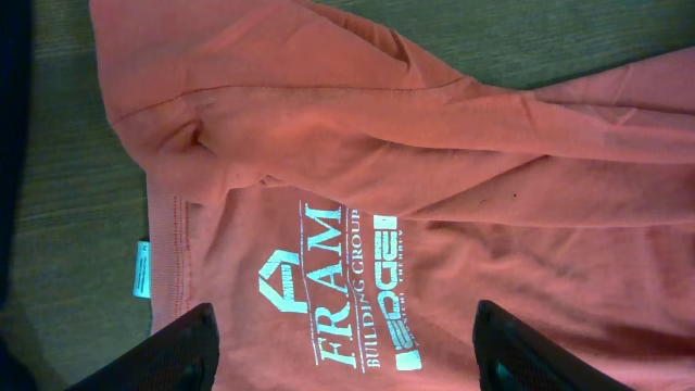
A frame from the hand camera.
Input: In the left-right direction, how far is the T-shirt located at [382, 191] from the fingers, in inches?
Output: right: 0.8
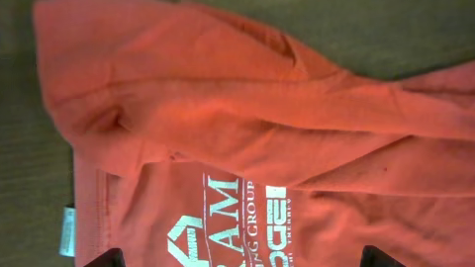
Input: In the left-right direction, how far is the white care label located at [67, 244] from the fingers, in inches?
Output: left: 5.0
